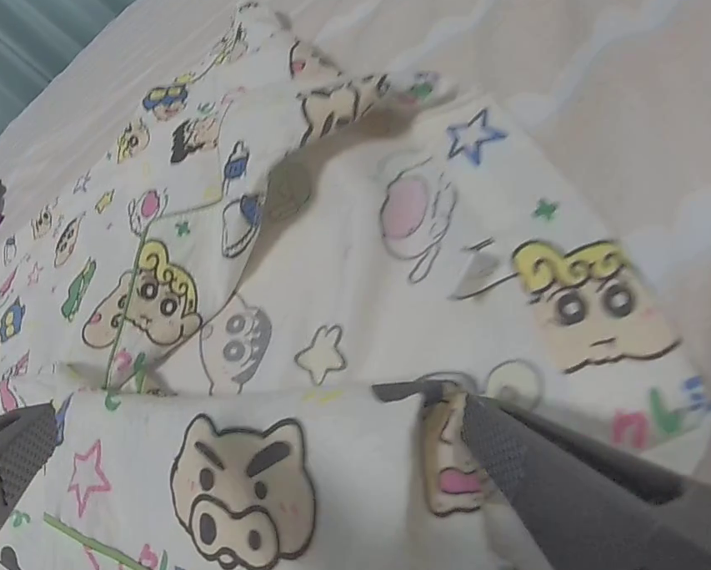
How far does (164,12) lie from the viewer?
23.36 inches

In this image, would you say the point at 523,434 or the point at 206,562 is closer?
the point at 523,434

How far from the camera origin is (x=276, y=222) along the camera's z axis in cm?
18.7

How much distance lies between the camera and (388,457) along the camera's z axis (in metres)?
0.103

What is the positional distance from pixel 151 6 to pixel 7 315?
75.6cm

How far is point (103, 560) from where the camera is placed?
12.5cm

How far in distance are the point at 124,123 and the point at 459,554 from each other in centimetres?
45.4

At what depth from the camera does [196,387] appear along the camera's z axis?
0.566ft

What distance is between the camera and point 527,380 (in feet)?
0.376

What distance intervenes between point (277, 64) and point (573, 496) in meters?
0.220

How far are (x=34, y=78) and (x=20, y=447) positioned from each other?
181.1cm

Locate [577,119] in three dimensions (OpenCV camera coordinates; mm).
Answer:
(80, -54, 141)

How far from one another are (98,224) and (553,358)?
31.3cm

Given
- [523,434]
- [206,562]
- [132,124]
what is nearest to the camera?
[523,434]

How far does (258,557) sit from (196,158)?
0.224 metres

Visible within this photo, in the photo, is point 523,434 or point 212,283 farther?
point 212,283

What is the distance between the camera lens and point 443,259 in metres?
0.147

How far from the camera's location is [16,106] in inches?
50.05

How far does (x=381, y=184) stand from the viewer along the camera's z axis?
0.169m

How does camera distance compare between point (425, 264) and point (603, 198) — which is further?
point (425, 264)

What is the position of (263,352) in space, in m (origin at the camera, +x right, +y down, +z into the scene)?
(-0.034, 0.027, 0.165)

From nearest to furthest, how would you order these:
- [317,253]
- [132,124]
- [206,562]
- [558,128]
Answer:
[206,562]
[558,128]
[317,253]
[132,124]

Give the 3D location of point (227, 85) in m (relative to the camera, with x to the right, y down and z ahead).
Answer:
(-0.070, -0.112, 0.219)
